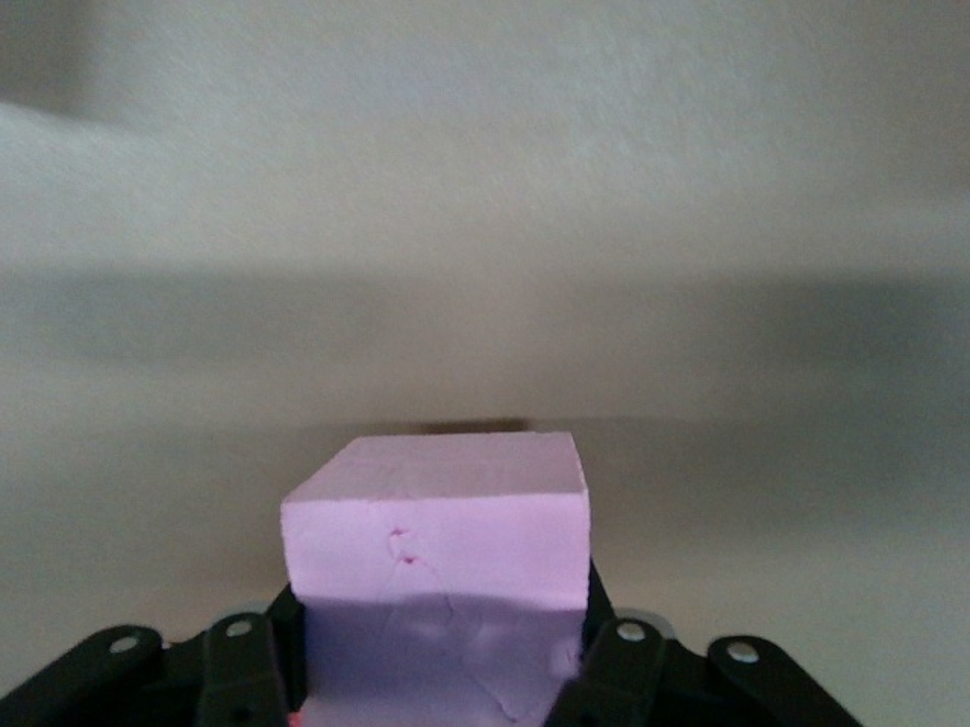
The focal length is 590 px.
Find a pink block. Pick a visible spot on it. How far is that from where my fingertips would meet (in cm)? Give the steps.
Where the fingertips would meet: at (452, 592), depth ≈ 16.4 cm
Pink block: at (440, 549), depth ≈ 11.1 cm
Forward = object depth - fingertip depth = 11.1 - 16.4 = -5.3 cm
Right of the fingertips ≈ 0.1 cm
Down from the fingertips ≈ -2.8 cm
Distance = √(forward² + right² + down²) = √((-5.3)² + 0.1² + (-2.8)²) = 6.0 cm
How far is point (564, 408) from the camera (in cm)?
20.0
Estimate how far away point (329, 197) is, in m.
0.18
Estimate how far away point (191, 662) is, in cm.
10.7
